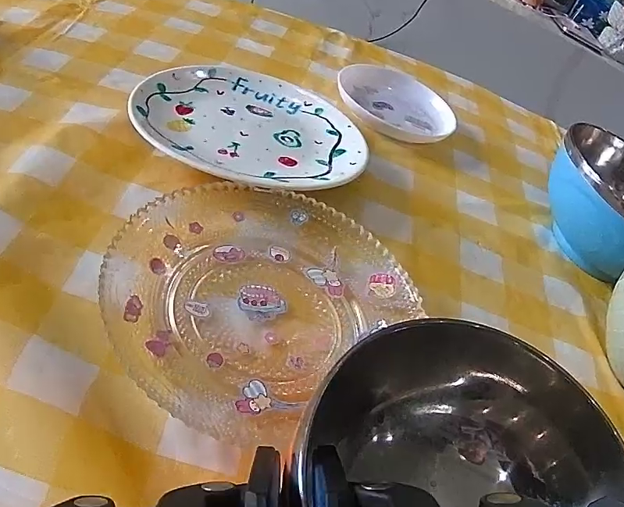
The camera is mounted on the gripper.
Check whether the camera can see a small white dish. (yes/no)
yes
At which pixel can you see a blue bowl, and how far away, in inches?
(x=605, y=216), 13 inches
